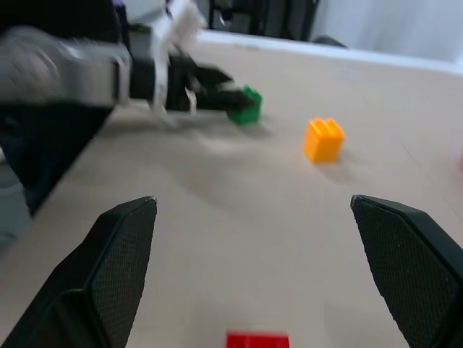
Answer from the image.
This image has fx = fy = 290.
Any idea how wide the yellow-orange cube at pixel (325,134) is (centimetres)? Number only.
4.4
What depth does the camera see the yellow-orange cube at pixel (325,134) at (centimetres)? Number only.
32.7
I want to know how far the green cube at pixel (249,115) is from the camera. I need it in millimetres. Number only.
396
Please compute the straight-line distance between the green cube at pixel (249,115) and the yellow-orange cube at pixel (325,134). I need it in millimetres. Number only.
112
